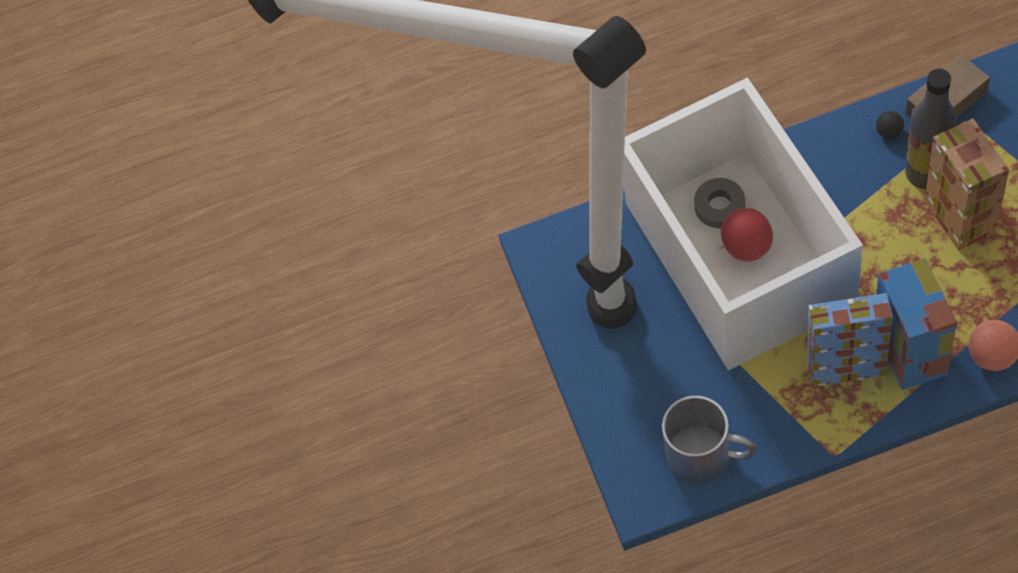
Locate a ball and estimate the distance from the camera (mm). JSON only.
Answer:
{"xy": [994, 345], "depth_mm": 2323}

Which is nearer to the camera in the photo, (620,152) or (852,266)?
(620,152)

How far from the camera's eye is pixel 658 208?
2.362 m

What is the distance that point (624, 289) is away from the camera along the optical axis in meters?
2.466

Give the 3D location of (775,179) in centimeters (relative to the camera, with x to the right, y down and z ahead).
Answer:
(37.1, -14.9, 249.4)

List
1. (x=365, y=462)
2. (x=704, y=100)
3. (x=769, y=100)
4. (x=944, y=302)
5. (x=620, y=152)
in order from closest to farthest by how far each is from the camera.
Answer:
1. (x=620, y=152)
2. (x=944, y=302)
3. (x=704, y=100)
4. (x=365, y=462)
5. (x=769, y=100)

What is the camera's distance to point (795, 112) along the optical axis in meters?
3.593

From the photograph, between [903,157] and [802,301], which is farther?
[903,157]

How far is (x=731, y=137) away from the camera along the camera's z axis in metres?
2.523

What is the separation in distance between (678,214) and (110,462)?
55.50 inches

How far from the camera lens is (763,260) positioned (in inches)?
98.18

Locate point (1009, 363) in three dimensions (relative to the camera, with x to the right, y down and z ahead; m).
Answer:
(0.652, 0.100, 2.336)

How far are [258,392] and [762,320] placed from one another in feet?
4.564

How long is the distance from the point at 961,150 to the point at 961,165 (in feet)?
0.080

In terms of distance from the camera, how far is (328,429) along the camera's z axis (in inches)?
133.99

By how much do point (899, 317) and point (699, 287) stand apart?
26.2 centimetres

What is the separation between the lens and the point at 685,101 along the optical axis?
3640 mm

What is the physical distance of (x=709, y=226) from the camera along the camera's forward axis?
2.531 meters
